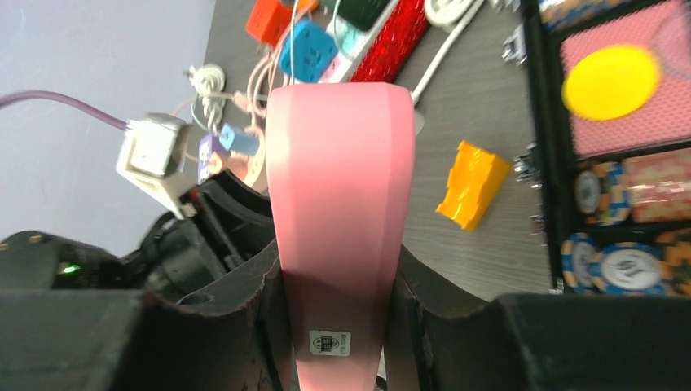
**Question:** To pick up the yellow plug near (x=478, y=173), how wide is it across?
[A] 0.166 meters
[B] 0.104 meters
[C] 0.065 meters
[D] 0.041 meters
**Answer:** D

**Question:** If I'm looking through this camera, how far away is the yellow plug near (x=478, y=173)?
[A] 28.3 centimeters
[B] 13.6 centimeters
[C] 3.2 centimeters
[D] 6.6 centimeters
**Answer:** A

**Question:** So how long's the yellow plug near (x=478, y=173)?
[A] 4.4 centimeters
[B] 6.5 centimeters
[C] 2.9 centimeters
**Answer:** B

